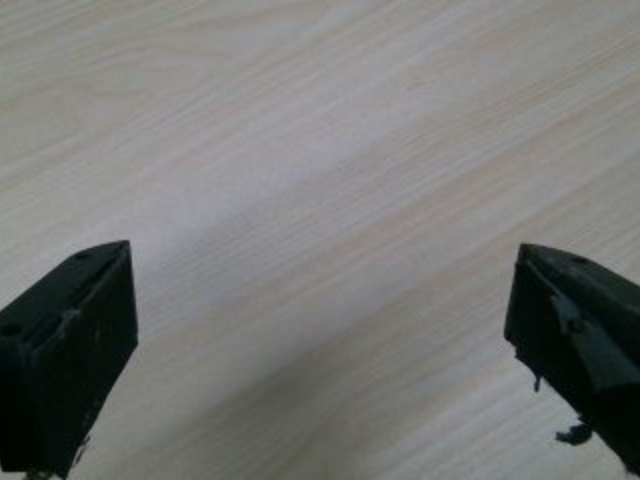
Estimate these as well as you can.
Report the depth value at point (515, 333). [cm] Maybe 10 cm.
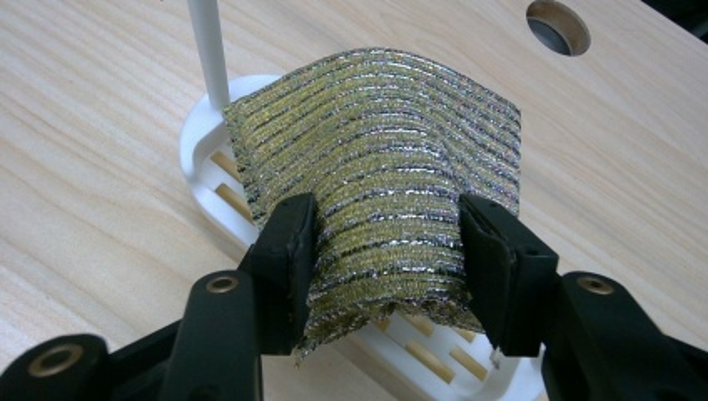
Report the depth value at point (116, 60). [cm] Maybe 16 cm.
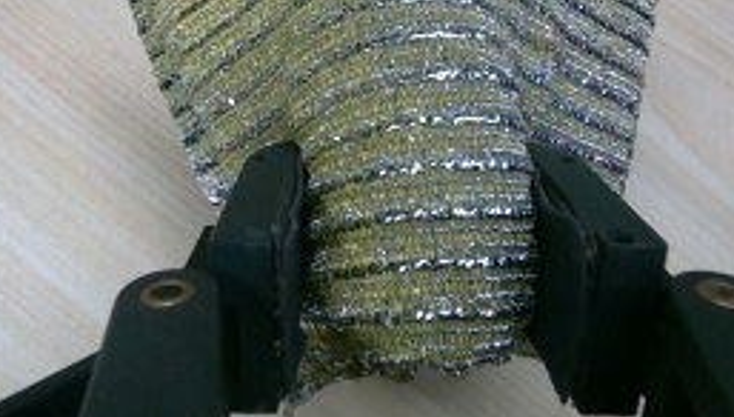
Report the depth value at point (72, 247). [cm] Maybe 15 cm.
